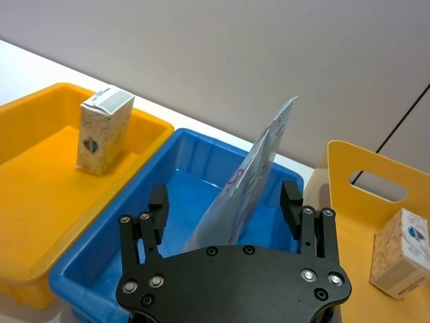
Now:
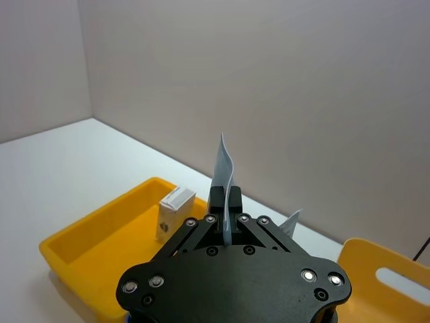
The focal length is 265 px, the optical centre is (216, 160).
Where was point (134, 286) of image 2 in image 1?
on the gripper
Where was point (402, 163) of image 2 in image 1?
[375, 61]
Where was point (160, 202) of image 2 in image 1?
[83, 105]
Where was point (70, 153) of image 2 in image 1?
out of view
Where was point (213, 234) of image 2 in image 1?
moved
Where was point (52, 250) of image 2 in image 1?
out of view
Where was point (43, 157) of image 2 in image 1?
out of view
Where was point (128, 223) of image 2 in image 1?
[28, 149]
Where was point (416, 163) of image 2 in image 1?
[389, 60]
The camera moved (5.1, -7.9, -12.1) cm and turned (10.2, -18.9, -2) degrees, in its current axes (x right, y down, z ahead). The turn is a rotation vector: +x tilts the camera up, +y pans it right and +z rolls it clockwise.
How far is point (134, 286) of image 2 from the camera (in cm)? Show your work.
Same point in image 1: it moves with the camera, so can't triangulate
Depth by eye ≈ 10.6 cm
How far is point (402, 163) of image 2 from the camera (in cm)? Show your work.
Same point in image 1: (375, 61)
Lens distortion: small
Corrected for the turn = (375, 61) rotated by (-10.2, 18.9, 2) degrees = (518, 99)
Parallax in x = 518 - 402 = 116 px
Pixels from centre = 518 - 216 = 302 px
Depth = (focal length × move right - pixels from centre × move ahead) / parallax = (265 × 5.1 - 302 × (-12.1)) / 116 = (1351.5 - (-3654.2)) / 116 = 5005.7 / 116 = 43.2 cm
